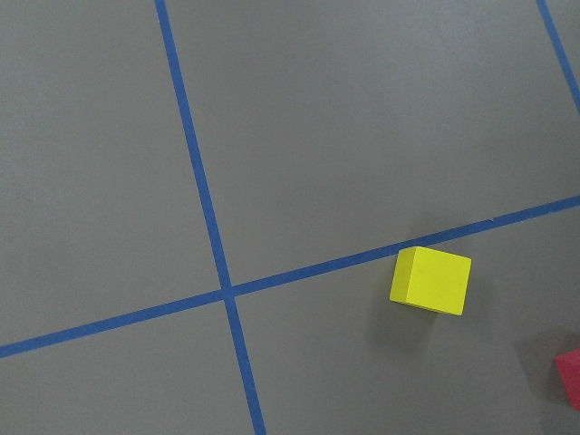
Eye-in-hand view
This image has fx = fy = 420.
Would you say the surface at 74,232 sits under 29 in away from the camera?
Yes.

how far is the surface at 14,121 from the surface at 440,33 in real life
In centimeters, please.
44.0 cm.

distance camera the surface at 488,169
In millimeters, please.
423 mm.

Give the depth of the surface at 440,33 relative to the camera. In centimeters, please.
44.1 cm.

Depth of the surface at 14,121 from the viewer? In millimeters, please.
410 mm.

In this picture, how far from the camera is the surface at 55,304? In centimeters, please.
38.8 cm.

